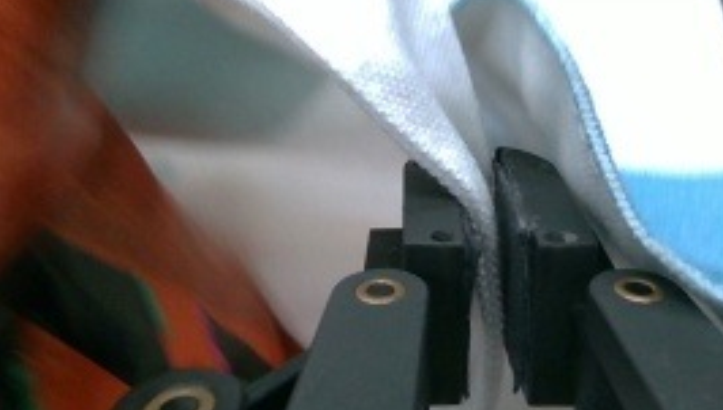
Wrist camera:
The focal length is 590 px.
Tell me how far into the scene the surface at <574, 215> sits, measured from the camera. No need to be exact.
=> The surface at <574, 215> sits about 8 cm away.
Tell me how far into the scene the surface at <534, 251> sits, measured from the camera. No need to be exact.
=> The surface at <534, 251> sits about 8 cm away.
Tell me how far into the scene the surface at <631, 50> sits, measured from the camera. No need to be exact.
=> The surface at <631, 50> sits about 26 cm away.
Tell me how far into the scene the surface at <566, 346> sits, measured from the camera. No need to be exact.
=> The surface at <566, 346> sits about 8 cm away.
